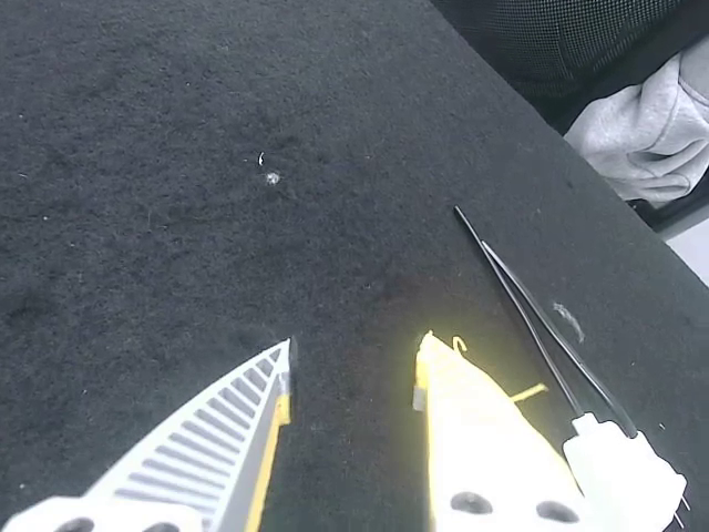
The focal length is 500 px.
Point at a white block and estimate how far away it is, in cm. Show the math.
Position in the image: (620, 478)
Edges: (568, 462), (679, 502)
Span in pixels = √((679 - 568)² + (502 - 462)²) = 118 px
True span ≈ 5.6 cm
Depth = focal length · true span / span in pixels = 500 · 5.6 / 118 = 23.7 cm
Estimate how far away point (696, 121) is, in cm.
47.7
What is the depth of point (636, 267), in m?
0.345
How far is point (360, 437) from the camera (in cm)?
20.1
